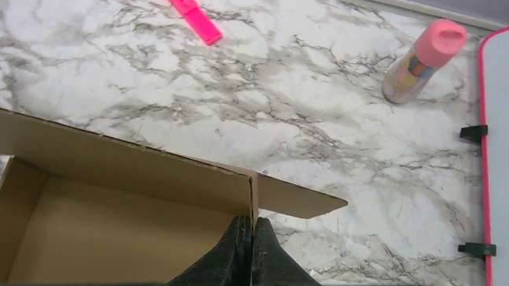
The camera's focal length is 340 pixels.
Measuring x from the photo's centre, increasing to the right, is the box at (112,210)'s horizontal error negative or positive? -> negative
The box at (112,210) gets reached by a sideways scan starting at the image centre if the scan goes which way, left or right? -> left
